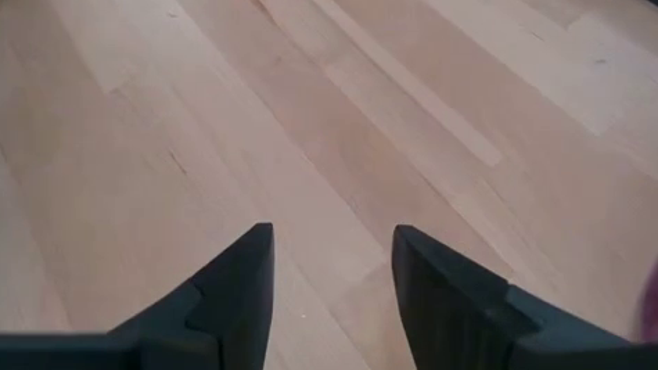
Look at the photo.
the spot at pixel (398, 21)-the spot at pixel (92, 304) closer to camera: the spot at pixel (92, 304)
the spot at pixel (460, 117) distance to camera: 30 cm
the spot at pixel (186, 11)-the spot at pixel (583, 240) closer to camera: the spot at pixel (583, 240)
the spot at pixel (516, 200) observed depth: 27 cm
